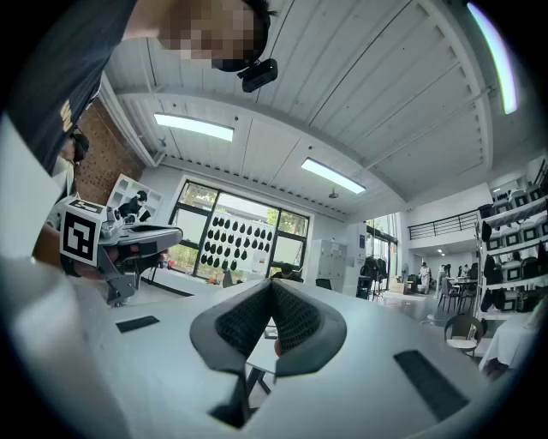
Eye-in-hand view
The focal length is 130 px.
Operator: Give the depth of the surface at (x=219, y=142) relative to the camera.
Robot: Close to 1.94 m.
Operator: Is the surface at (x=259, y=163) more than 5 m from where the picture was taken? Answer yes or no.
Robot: No.
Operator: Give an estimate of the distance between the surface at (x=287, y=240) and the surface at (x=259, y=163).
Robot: It comes to 2.08 m.
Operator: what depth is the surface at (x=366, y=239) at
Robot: Close to 3.92 m.
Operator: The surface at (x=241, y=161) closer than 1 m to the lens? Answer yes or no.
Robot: No.
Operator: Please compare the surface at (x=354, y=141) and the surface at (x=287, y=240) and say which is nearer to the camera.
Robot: Pretty sure it's the surface at (x=354, y=141).
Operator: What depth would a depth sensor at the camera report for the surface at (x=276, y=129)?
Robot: 1.58 m.
